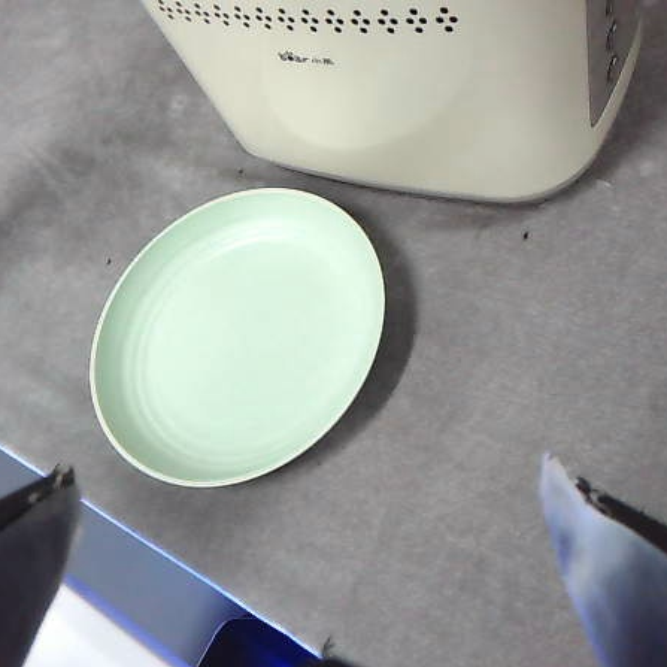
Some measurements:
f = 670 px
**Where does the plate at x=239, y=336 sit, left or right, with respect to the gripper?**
Left, as far as I can tell.

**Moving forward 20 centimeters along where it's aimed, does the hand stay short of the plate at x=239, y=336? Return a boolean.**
True

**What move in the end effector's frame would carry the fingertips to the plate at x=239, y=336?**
Shift 4.9 centimeters to the left, 7.2 centimeters down and 29.0 centimeters forward.

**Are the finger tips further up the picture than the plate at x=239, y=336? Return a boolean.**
False.

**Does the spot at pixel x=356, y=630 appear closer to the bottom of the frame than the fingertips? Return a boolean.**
True.

